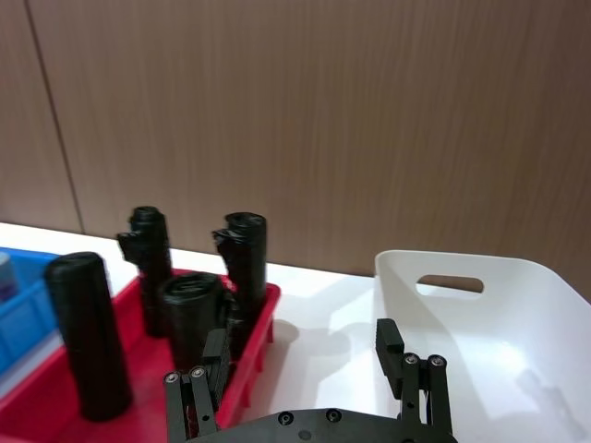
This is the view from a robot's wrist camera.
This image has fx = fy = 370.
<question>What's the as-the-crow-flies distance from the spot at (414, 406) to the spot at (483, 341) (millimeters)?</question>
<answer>373</answer>
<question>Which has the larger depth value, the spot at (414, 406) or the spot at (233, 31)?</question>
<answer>spot at (233, 31)</answer>
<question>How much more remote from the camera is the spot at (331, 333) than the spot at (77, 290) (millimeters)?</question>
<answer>178</answer>
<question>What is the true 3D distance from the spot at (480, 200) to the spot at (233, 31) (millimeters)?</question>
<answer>401</answer>
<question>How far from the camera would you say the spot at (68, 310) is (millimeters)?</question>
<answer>285</answer>
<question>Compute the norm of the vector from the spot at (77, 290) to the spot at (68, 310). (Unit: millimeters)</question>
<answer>19</answer>
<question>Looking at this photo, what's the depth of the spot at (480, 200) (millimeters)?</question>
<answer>487</answer>
